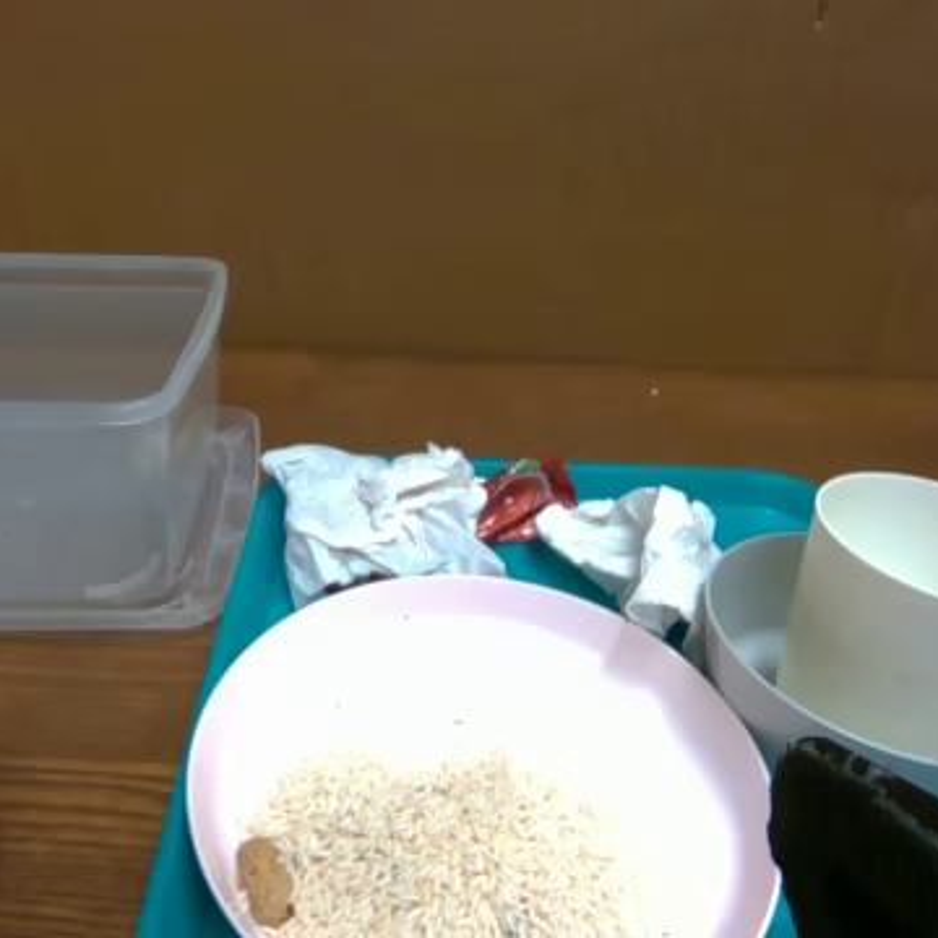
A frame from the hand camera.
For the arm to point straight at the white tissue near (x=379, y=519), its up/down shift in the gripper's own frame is 11.1cm down.
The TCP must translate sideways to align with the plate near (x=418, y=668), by 1.8cm right.
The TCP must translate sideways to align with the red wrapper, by 7.6cm right.
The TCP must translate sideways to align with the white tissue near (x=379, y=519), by 0.3cm right.
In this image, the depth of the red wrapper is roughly 41.1cm.
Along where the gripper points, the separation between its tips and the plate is 18.2cm.
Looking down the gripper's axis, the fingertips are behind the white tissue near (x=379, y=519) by 25.5cm.
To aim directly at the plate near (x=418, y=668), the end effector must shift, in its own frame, down.
